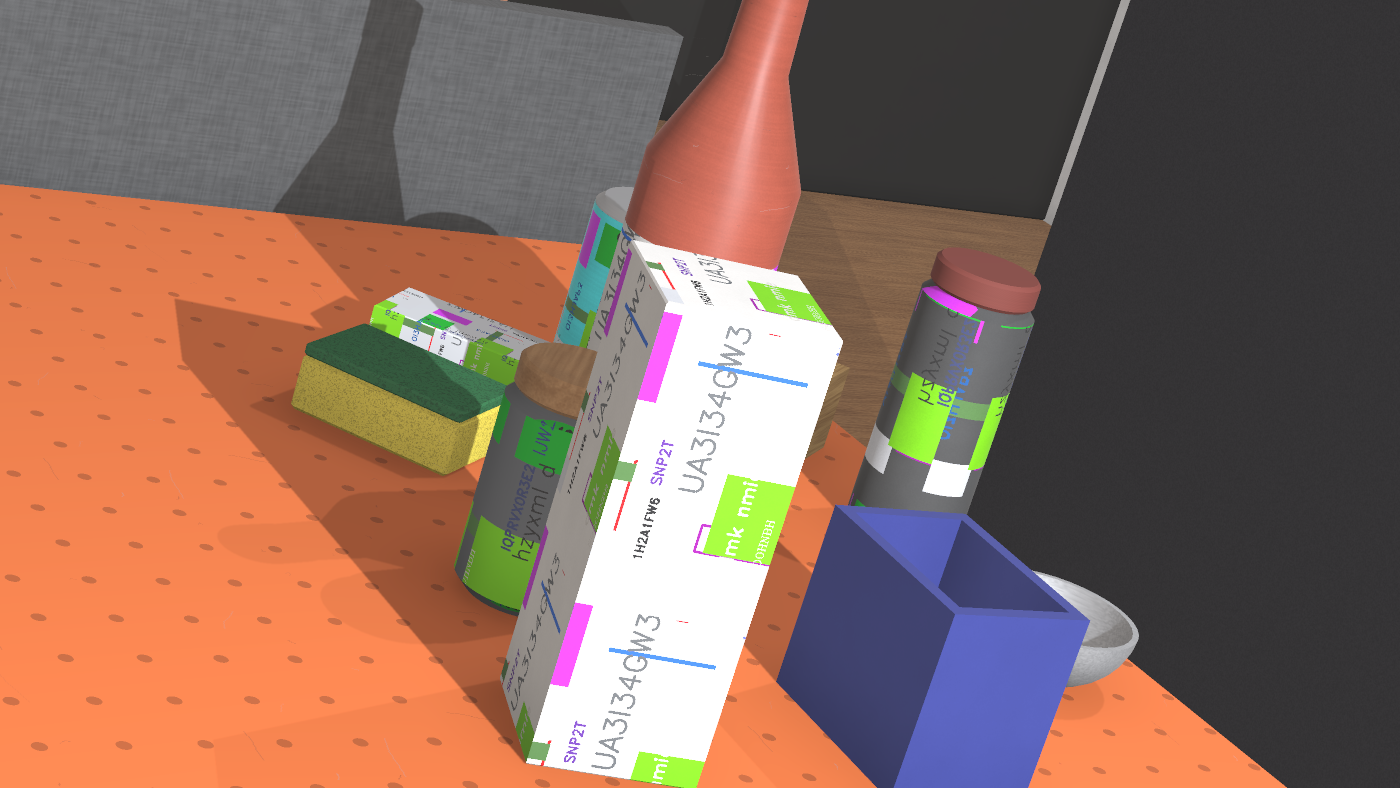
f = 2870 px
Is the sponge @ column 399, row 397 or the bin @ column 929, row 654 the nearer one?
the bin
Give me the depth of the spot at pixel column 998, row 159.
478 cm
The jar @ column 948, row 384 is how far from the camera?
145 cm
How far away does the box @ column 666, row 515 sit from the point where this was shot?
111 cm
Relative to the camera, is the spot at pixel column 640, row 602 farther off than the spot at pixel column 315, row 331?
no
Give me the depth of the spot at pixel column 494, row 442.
126 cm
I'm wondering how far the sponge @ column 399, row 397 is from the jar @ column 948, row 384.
28 cm
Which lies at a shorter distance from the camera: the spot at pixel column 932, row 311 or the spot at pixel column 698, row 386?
the spot at pixel column 698, row 386
